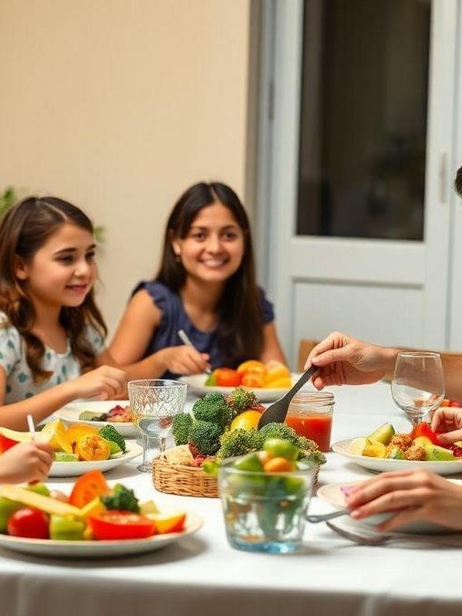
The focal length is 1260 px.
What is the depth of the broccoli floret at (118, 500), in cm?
159.2
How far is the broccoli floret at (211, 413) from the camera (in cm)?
208.8
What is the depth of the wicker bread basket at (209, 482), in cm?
189.7
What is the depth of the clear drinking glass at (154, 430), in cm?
212.7
